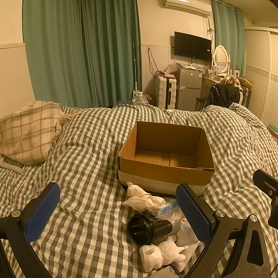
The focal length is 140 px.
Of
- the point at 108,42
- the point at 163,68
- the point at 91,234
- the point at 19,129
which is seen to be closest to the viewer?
the point at 91,234

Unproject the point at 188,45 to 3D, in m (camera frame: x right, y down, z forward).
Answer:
(0.870, -1.515, 1.817)

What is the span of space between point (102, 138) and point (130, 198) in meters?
0.229

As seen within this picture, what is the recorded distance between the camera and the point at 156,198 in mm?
266

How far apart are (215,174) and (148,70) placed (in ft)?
7.136

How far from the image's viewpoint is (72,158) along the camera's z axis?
13.88 inches

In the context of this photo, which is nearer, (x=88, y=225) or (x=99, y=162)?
(x=88, y=225)

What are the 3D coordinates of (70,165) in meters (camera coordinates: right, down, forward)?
(-0.175, 0.070, 0.329)

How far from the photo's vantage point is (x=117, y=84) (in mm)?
2172

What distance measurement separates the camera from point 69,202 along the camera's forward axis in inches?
9.61

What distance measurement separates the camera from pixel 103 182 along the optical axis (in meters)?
0.325

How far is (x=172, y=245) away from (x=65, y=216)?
0.197m

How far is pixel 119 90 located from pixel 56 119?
1.878 meters

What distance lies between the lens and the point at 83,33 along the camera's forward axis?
162.4 centimetres

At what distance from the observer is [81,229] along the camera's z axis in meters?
0.190

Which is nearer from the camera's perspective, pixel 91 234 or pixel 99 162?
pixel 91 234

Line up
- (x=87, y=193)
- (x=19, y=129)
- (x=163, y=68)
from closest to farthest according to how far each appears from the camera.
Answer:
(x=87, y=193) → (x=19, y=129) → (x=163, y=68)

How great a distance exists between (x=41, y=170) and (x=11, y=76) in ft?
1.967

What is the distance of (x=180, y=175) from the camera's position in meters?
0.298

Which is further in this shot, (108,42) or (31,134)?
(108,42)

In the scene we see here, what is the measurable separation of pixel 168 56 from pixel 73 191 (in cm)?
235.9

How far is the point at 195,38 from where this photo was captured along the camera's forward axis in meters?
1.732

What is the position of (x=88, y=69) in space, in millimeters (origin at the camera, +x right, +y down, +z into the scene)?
(-775, -1137, 1966)
